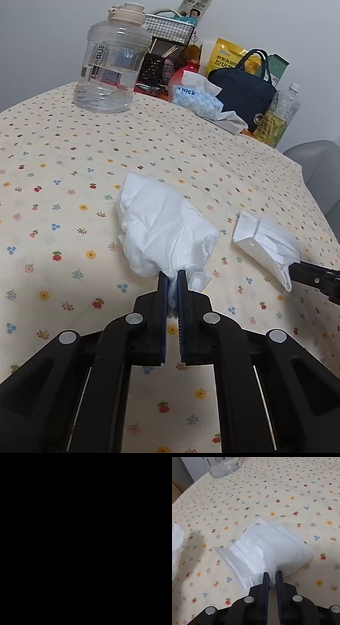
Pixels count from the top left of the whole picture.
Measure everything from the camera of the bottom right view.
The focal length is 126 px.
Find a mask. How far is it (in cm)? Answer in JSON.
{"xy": [271, 549], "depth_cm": 13.1}
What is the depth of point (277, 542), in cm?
13.7
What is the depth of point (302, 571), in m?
0.135
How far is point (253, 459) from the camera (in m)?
0.408
